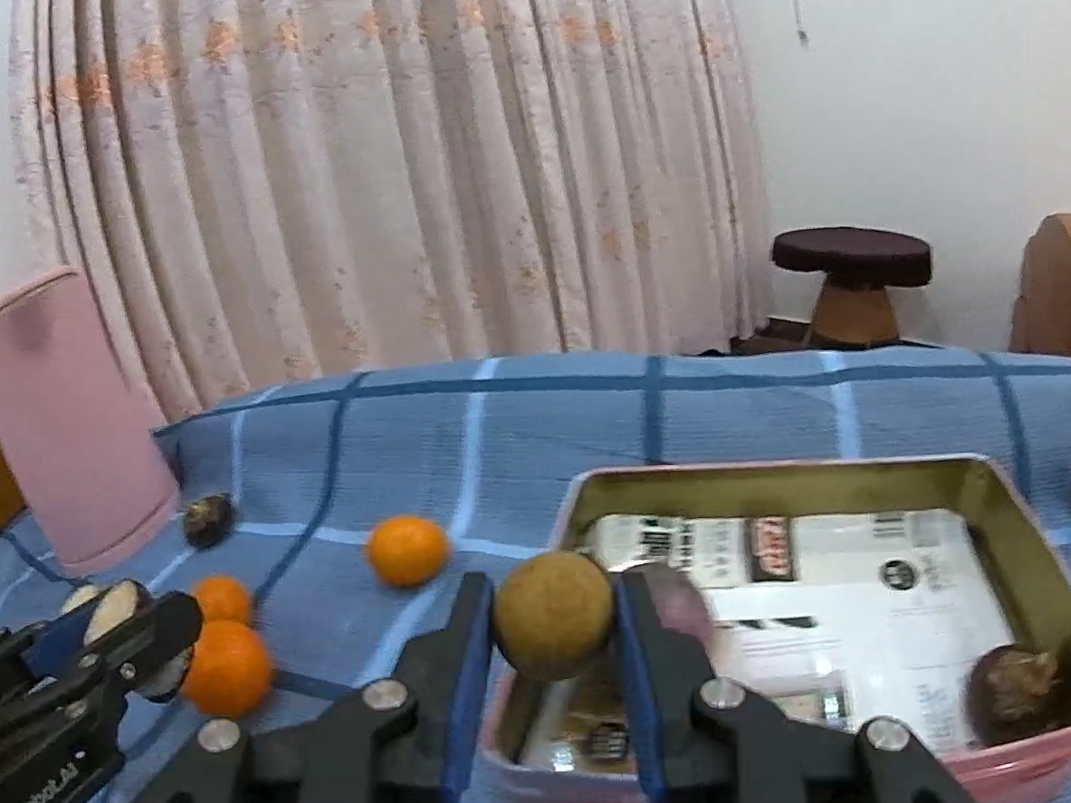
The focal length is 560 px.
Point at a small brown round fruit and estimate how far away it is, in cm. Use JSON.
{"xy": [552, 606], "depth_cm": 10.8}
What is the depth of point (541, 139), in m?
1.306
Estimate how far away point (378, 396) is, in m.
0.363
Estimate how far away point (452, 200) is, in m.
1.229
